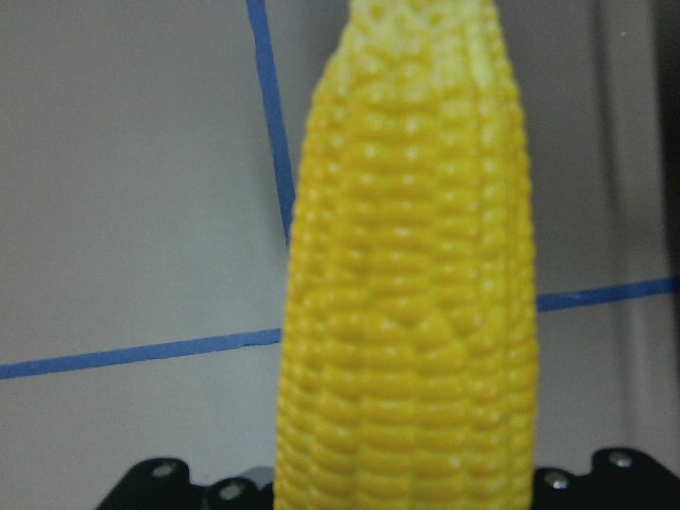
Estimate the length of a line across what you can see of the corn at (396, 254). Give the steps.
Real size: about 4.7 cm
Endpoints: (291, 251), (532, 259)
Size in the image = sqrt((532 - 291)^2 + (259 - 251)^2) = 241 px
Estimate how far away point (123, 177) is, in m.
0.357
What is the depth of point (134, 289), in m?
0.369
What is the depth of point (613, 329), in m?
0.365
